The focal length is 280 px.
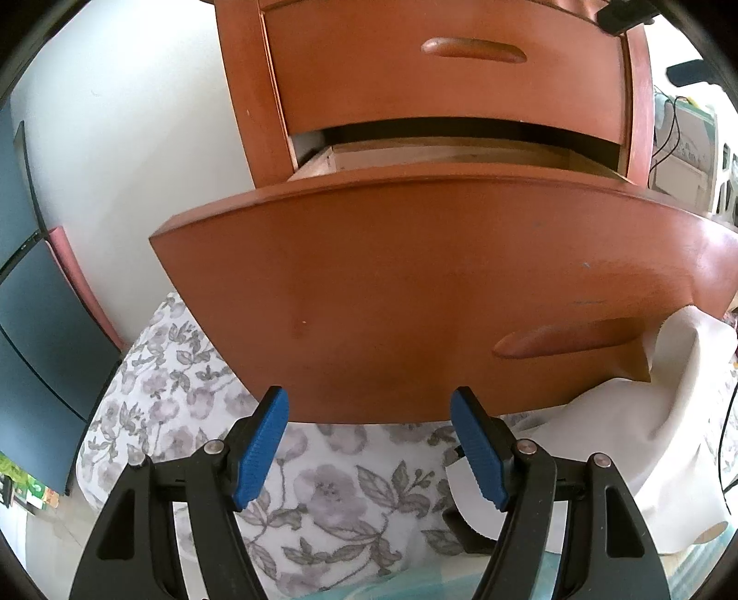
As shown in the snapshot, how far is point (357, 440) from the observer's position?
0.927 ft

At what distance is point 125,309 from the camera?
38.93 inches

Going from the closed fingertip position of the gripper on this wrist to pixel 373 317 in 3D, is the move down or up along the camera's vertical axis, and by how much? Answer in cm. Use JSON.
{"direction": "up", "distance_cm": 3.5}

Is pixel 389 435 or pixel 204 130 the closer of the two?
pixel 389 435

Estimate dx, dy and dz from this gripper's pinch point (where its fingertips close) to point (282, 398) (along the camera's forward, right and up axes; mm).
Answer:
(-23, -35, 2)

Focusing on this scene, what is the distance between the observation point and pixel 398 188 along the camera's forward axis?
0.07m

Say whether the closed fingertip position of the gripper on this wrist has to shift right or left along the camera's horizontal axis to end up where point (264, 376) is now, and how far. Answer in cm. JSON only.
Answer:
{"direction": "left", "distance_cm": 5.3}

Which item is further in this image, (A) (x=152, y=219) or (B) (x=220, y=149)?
(A) (x=152, y=219)

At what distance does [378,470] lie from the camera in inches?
10.01

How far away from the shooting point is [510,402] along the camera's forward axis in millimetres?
151

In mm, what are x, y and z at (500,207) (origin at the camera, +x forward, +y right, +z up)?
(70, 37, 31)

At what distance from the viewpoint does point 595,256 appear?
0.07 m

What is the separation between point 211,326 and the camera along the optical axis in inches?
4.36

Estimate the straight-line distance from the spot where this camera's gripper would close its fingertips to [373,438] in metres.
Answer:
0.18

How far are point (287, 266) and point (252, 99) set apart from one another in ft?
0.74

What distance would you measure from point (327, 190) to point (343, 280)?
3.1 centimetres

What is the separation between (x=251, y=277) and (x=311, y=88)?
0.707 ft

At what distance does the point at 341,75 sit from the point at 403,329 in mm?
232

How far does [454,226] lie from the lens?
75 millimetres

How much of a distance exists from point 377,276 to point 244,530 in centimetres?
29.7

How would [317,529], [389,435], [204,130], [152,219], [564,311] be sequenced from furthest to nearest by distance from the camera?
[152,219]
[204,130]
[389,435]
[317,529]
[564,311]

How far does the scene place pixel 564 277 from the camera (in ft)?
0.27

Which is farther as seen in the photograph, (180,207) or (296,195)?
(180,207)

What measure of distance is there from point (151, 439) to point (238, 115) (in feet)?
1.41

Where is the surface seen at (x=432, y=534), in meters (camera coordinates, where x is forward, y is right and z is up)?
(0.198, 0.059, -0.199)

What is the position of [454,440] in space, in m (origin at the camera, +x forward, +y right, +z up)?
(0.265, 0.090, -0.128)

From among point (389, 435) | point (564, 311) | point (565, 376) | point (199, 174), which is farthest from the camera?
point (199, 174)
